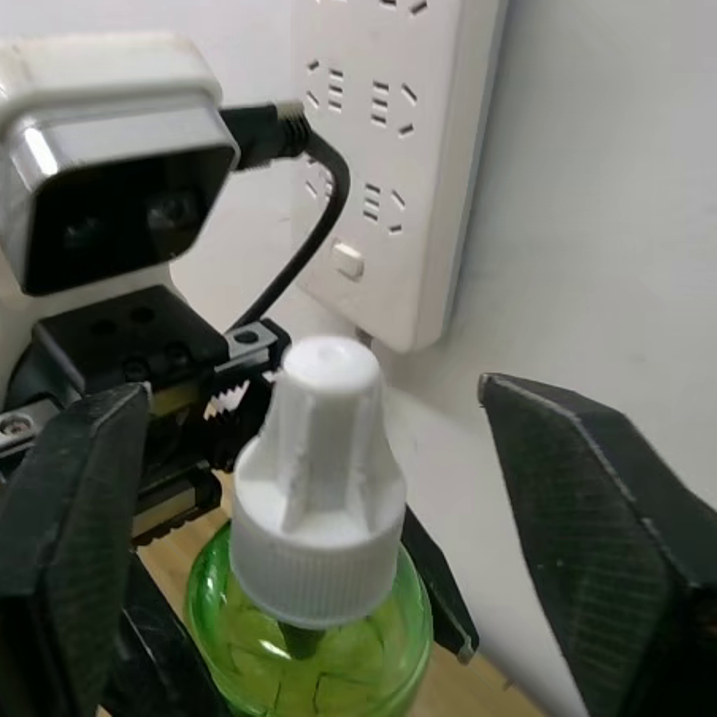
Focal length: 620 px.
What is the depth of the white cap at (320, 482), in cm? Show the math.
Real size ~ 2.8 cm
Edges: (233, 478), (405, 486)
Size in pixels = sqrt((405 - 233)**2 + (486 - 478)**2) = 172 px
Depth = focal length * real size / size in pixels = 620 * 2.8 / 172 = 10.1 cm
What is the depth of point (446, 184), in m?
0.244
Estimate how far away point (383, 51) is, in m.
0.232
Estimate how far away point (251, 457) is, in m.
0.102
